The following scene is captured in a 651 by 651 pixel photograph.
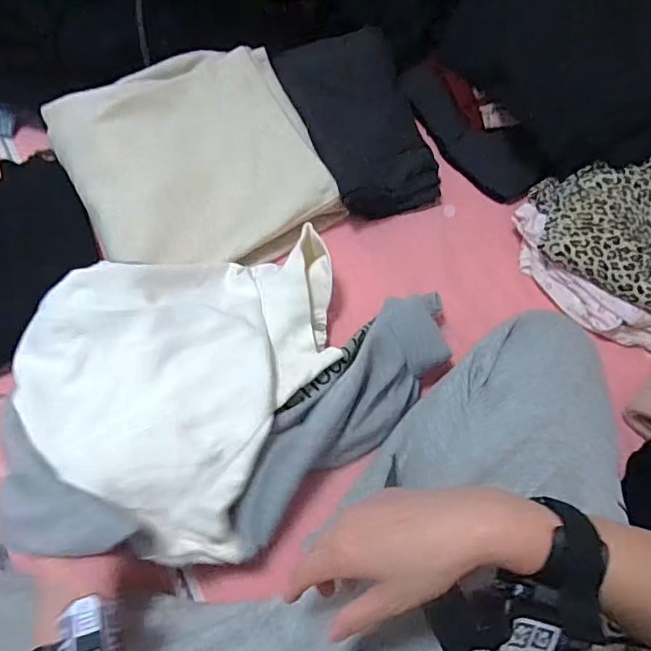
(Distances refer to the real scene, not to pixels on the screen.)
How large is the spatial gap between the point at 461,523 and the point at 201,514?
10.87 inches

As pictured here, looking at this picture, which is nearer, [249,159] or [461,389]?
[461,389]

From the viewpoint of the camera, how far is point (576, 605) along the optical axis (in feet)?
1.00

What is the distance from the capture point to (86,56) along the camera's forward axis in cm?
70.8

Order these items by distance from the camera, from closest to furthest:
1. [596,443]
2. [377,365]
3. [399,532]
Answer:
[399,532]
[596,443]
[377,365]

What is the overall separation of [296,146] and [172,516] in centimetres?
47.6

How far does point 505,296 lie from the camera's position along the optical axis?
681mm

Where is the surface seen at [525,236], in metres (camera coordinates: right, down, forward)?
(0.260, -0.115, 0.687)

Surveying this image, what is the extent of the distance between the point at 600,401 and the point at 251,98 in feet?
1.87

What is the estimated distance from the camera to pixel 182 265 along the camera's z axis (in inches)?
23.95

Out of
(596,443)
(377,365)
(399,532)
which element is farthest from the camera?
(377,365)

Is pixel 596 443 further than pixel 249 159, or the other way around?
pixel 249 159

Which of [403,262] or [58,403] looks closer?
[58,403]

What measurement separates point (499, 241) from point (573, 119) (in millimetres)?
182

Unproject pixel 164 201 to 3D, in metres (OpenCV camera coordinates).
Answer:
(-0.199, -0.154, 0.656)

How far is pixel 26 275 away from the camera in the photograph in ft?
2.18

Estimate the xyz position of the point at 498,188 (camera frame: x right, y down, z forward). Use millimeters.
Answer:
(243, -192, 746)

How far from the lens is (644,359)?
0.66 meters

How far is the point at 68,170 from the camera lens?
0.68 metres

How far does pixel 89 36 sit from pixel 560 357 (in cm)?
70.0

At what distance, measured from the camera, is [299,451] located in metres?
0.53

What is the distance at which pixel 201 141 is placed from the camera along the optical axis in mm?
692

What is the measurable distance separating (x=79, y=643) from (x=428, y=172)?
631mm
